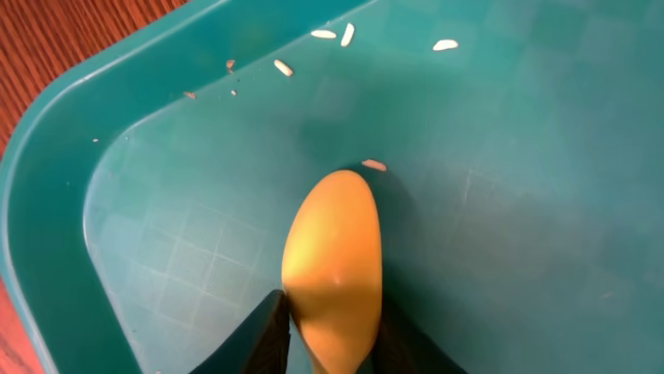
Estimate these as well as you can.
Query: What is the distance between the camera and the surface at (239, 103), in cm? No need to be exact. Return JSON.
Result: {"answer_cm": 10}
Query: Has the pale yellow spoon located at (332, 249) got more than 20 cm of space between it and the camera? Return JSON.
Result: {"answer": false}
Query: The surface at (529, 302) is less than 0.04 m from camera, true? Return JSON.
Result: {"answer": false}
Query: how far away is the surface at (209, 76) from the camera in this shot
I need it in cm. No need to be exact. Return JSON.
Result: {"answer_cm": 10}
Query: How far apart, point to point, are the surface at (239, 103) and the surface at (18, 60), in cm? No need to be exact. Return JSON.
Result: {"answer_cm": 8}
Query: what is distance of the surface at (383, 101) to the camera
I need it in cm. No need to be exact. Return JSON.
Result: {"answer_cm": 9}
